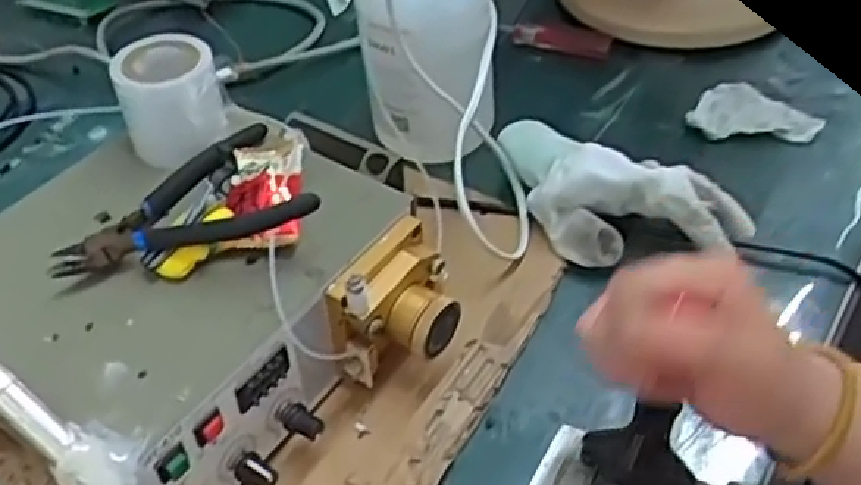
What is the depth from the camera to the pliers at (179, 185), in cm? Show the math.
Opposite edges: (51, 273), (320, 200)
Physical size parallel to the image plane ≈ 12.9 cm
Size in the image = √((320 − 51)² + (273 − 200)²) = 279 px
Focal length ≈ 890 px
Distance from the camera = focal length × physical size / size in the image = 890 × 12.9 / 279 = 41.2 cm
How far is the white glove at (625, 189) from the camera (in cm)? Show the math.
Opposite edges: (505, 151), (756, 228)
Physical size parallel to the image plane ≈ 15.1 cm
Size in the image = √((756 − 505)² + (228 − 151)²) = 263 px
Distance from the camera = focal length × physical size / size in the image = 890 × 15.1 / 263 = 51.1 cm
